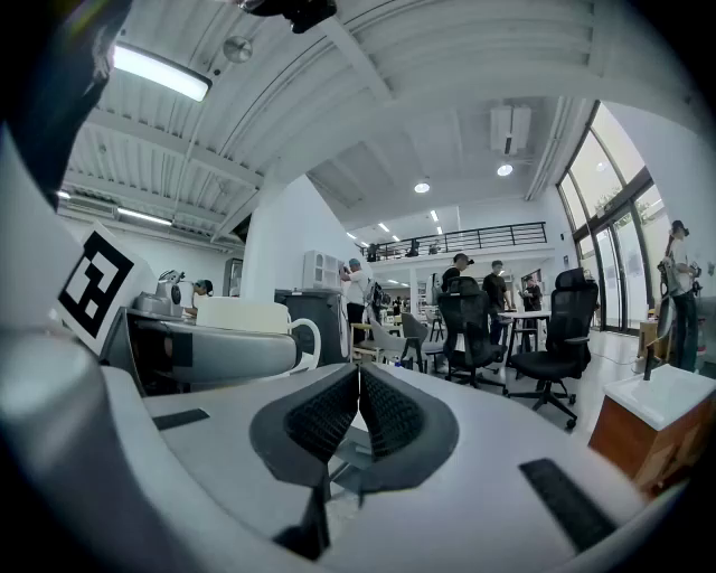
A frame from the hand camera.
closer to viewer the surface at (336, 195) vs the surface at (450, 134):
The surface at (450, 134)
nearer item, the surface at (417, 274) vs the surface at (283, 180):
The surface at (283, 180)
more distant: the surface at (225, 208) or the surface at (440, 137):
The surface at (440, 137)
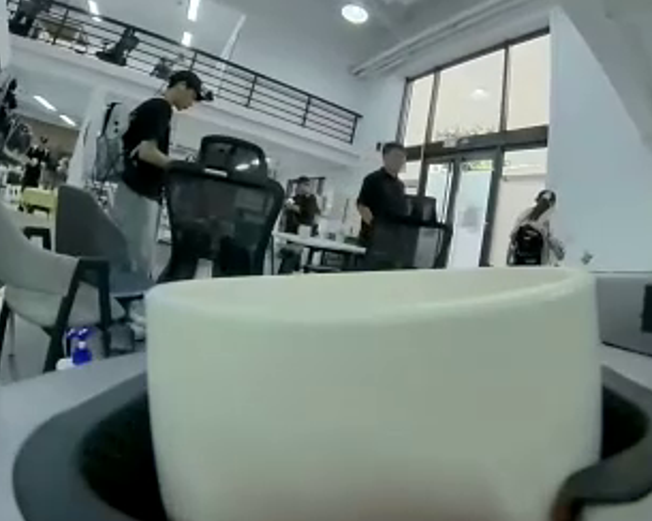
closer to viewer the surface at (107, 319) vs the surface at (159, 137):
The surface at (107, 319)
nearer item, the surface at (105, 20) vs the surface at (411, 231):
The surface at (411, 231)
